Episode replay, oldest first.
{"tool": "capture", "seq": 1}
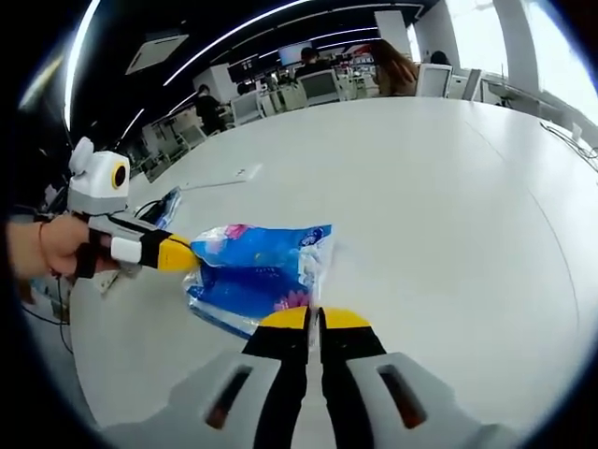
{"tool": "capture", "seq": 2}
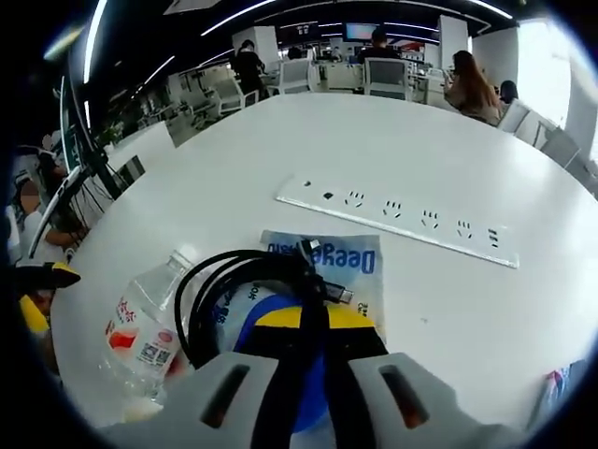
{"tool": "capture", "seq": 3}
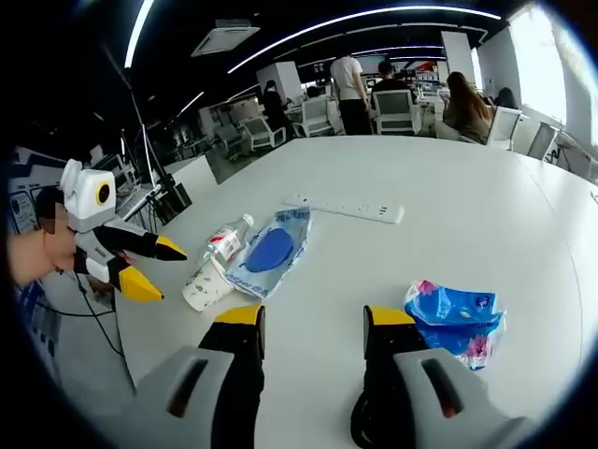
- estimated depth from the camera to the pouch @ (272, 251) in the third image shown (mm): 359
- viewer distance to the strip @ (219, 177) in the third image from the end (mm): 401
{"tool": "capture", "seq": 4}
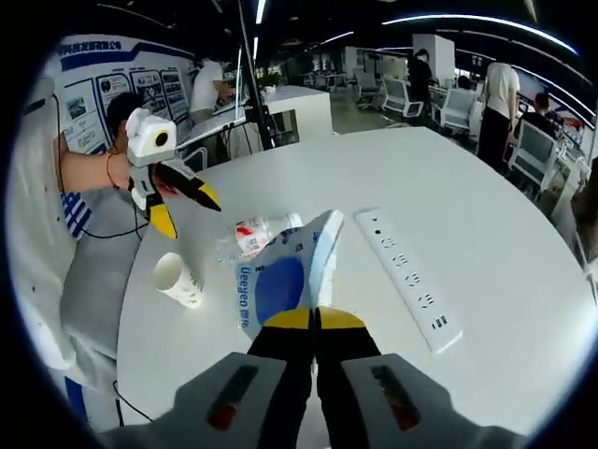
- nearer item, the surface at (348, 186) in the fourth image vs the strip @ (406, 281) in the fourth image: strip @ (406, 281) in the fourth image
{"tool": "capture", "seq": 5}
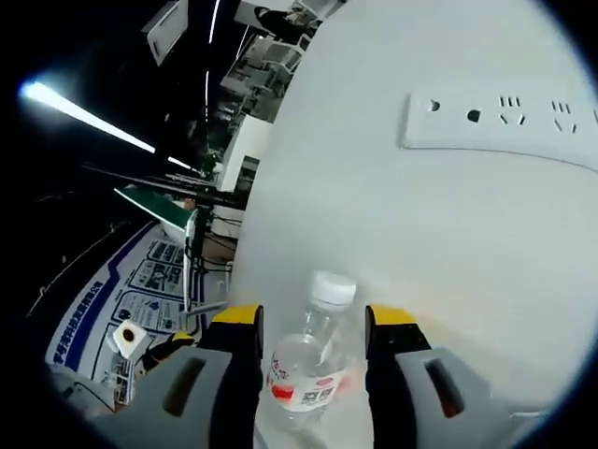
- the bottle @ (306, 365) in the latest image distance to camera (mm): 104
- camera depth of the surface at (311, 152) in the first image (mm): 351
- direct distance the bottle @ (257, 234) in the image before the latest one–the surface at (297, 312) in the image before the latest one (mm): 237
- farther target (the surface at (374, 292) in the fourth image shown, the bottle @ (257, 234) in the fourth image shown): bottle @ (257, 234) in the fourth image shown
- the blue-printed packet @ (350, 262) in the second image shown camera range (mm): 128
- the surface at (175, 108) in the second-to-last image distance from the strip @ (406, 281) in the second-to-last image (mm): 4260
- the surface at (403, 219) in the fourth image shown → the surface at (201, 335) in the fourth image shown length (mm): 427
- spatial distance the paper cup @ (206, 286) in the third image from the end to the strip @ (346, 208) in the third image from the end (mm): 320
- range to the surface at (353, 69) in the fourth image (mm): 4020
